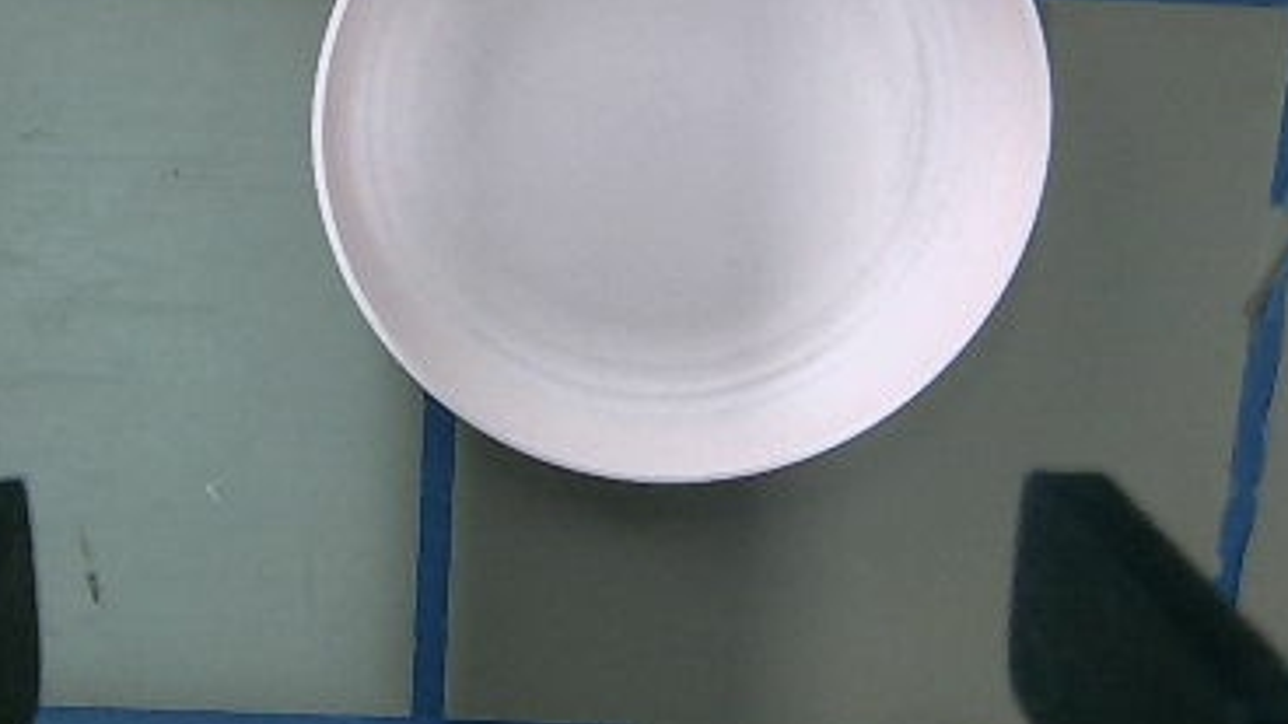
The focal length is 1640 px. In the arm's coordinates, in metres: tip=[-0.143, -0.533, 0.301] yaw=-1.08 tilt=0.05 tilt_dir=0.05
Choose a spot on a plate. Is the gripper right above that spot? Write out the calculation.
Plate: at (680, 96)
Going straight down, the gripper lands at: (449, 91)
Offset right in the picture ~ 0.064 m
Offset up in the picture ~ -0.004 m
Picture right, in the arm's axes = (cos(yaw), sin(yaw)) = (cos(-1.08), sin(-1.08)) = (0.471, -0.882)
Picture up, in the arm's axes = (-sin(yaw), cos(yaw)) = (0.882, 0.471)
Move = offset right * picture right + offset up * picture up = 0.064 * (0.471, -0.882) + (-0.004) * (0.882, 0.471) = (0.027, -0.058) m
New position = tip + move = (-0.143, -0.533) + (0.027, -0.058) = (-0.116, -0.591) m
Distance to move = sqrt(0.027**2 + (-0.058)**2) = 0.064 m
Lined up (within 0.02 m)? 0.064 >= 0.02, so no
